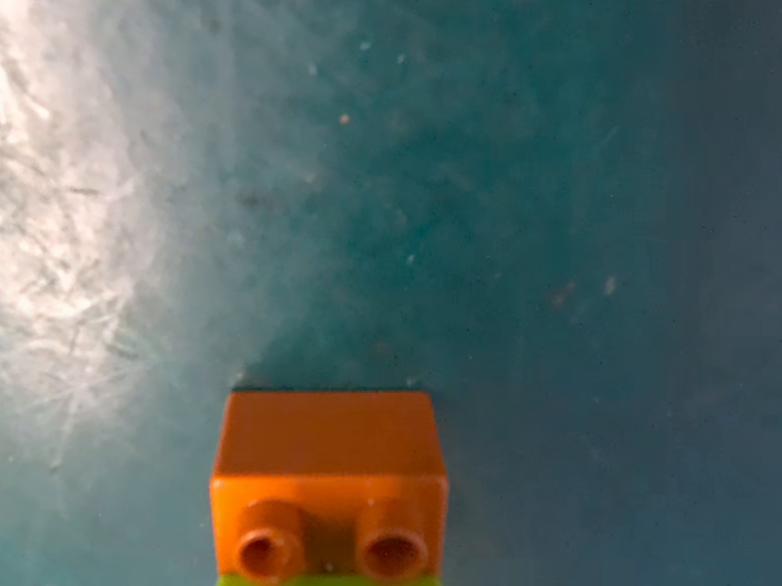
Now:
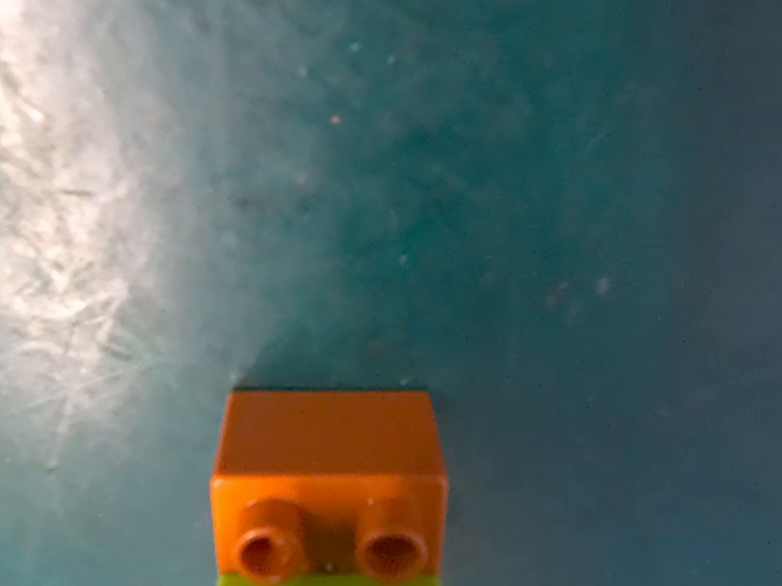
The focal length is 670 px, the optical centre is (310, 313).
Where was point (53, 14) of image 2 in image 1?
[61, 11]
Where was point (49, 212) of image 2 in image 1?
[55, 210]
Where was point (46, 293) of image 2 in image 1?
[51, 291]
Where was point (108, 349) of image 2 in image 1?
[114, 348]
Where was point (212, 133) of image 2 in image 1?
[220, 132]
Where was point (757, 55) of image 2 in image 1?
[766, 56]
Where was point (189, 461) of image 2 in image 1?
[192, 460]
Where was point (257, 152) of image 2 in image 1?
[265, 151]
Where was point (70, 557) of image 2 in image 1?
[73, 557]
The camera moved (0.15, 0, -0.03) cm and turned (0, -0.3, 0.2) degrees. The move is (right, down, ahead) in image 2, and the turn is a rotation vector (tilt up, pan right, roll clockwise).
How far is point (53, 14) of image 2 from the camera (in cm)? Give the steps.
In image 1: (61, 11)
Lens distortion: small, but non-square pixels can throw off triangulation
Depth by eye ≈ 8.1 cm
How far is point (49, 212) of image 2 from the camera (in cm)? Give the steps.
In image 1: (55, 210)
Lens distortion: small
Without the rotation = (55, 210) rotated by (0, 0.3, -0.2) degrees = (59, 211)
Shift in x = 59 - 49 = 10 px
Pixels from centre = 59 - 310 = -251 px
Depth = (focal length × move right - pixels from centre × move ahead) / shift = (670 × 0.15 - (-251) × (-0.03)) / 10 = (100.5 - 7.53) / 10 = 92.97 / 10 = 9.3 cm
